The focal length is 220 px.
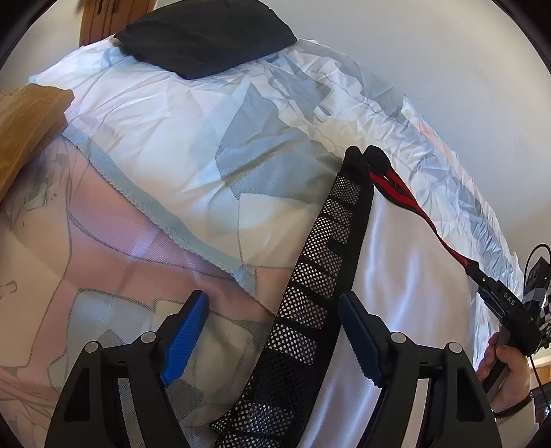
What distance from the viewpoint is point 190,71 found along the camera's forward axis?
19.3 centimetres

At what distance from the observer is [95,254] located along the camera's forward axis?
93mm

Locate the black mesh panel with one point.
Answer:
(311, 295)

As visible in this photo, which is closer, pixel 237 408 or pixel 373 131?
pixel 237 408

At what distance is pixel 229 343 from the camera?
10.3cm

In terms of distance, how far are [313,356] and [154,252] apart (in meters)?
0.11

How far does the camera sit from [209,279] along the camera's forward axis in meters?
0.12

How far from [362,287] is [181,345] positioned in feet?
0.40

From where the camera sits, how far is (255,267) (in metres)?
0.13

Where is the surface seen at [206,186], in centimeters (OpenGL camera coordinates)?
(-4.9, 2.7, -14.5)

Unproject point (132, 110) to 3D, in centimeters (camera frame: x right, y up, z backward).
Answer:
(-13.4, 11.0, -14.7)

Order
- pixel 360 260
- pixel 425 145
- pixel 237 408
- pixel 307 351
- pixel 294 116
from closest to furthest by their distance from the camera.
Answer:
pixel 237 408
pixel 307 351
pixel 360 260
pixel 294 116
pixel 425 145

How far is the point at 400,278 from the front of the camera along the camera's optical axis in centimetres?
15.6

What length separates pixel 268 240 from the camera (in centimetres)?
14.4

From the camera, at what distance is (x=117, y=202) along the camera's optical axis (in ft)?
0.37

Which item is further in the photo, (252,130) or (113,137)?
(252,130)

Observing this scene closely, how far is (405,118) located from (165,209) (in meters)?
0.41

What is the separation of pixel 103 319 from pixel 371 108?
418mm
